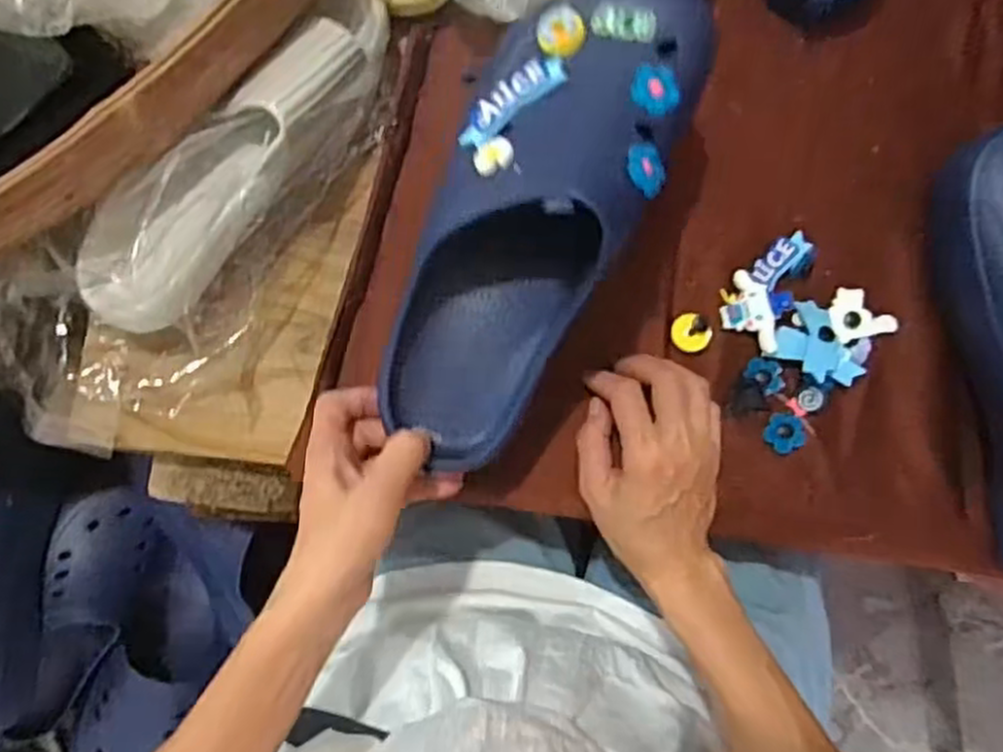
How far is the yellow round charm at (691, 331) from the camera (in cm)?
49.3
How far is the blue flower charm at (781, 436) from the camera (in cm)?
47.9
